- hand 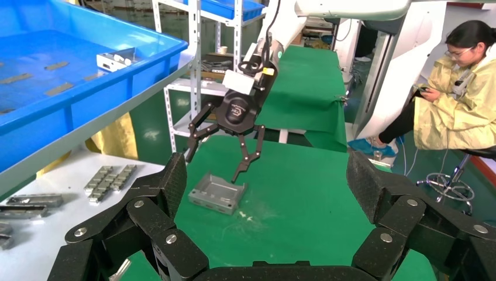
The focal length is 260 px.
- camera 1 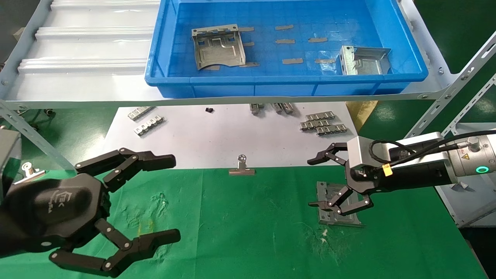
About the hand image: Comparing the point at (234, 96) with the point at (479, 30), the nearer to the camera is the point at (234, 96).
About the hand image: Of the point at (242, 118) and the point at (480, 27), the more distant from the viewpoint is the point at (480, 27).
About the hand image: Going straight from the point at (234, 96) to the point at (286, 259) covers 30 centimeters.
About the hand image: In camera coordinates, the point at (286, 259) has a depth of 46 centimeters.
